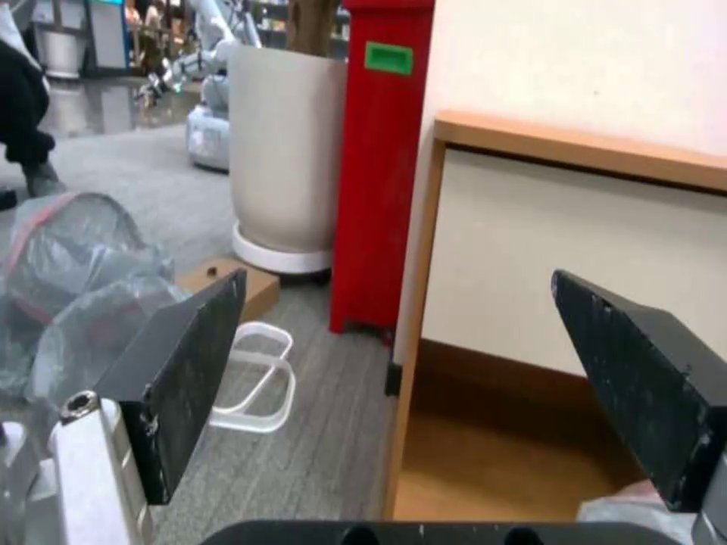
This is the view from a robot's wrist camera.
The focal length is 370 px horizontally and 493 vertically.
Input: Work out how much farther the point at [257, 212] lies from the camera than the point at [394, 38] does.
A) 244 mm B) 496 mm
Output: A
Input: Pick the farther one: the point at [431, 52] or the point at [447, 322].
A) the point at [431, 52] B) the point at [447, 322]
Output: A
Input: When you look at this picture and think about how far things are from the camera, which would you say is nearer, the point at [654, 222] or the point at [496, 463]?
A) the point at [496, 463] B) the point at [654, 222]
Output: B
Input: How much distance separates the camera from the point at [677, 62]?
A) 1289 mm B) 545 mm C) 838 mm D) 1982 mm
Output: B
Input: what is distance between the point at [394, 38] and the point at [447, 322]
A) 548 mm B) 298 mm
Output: A
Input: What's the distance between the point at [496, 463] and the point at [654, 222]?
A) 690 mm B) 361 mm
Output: B
